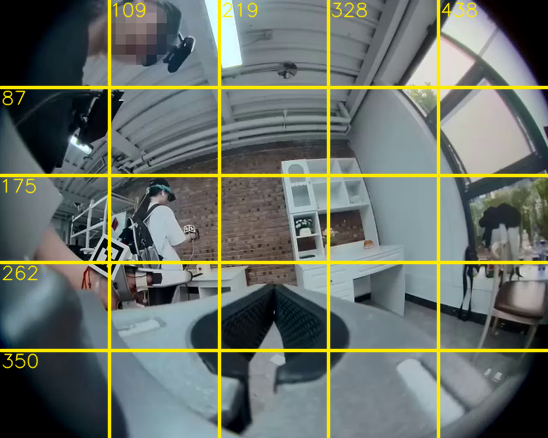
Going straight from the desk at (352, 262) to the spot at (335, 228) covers 0.78 meters.
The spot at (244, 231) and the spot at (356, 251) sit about 1.34 meters from each other.
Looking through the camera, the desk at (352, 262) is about 0.91 meters away.
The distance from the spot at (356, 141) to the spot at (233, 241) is 2.41 meters.
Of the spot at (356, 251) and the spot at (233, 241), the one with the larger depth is the spot at (233, 241).
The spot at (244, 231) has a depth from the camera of 1.63 meters.
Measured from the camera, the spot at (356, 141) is 1.71 meters away.
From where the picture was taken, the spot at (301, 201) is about 1.39 meters away.
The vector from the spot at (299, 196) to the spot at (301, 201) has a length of 0.06 meters.
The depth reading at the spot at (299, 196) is 1.40 meters.
